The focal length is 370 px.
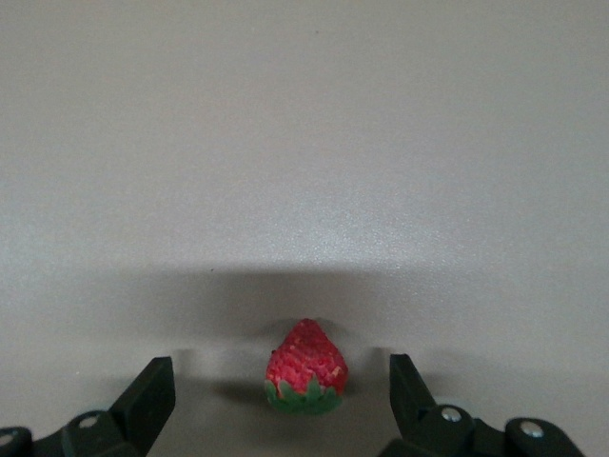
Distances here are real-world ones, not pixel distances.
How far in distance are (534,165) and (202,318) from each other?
16.4 centimetres

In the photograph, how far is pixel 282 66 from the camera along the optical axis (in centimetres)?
17.8

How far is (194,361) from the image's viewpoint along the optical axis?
16.2 cm

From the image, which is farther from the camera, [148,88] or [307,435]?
[148,88]

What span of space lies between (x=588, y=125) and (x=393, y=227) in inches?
3.97

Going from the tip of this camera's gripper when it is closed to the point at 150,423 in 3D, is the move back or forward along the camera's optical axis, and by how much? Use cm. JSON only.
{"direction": "back", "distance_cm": 3.6}

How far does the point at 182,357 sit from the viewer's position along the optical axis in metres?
0.162

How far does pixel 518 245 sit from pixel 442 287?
38 millimetres

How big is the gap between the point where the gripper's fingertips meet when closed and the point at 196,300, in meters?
0.048

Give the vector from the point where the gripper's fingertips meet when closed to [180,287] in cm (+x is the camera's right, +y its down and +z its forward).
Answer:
(-4.6, -3.4, 0.2)

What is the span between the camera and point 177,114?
0.177 meters

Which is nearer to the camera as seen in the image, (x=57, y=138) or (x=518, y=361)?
(x=518, y=361)

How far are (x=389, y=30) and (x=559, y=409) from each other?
185 millimetres

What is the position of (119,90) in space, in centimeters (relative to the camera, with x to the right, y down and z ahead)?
(-9.3, -6.9, 18.0)

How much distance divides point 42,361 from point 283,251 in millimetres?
119

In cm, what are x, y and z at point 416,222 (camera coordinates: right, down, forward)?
(4.9, -0.3, 16.4)

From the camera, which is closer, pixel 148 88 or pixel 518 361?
pixel 518 361

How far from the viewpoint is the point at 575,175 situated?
0.163 meters

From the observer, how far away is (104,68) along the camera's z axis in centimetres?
18.3

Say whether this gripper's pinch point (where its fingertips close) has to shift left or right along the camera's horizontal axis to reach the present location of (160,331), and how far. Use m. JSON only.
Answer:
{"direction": "left", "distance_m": 0.055}

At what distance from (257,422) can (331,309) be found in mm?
58

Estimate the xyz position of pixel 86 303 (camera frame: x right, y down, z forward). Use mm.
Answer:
(-101, 34, 167)

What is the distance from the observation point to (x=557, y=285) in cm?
15.7

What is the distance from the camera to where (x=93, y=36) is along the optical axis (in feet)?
0.610

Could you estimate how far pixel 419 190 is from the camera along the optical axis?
0.166 metres
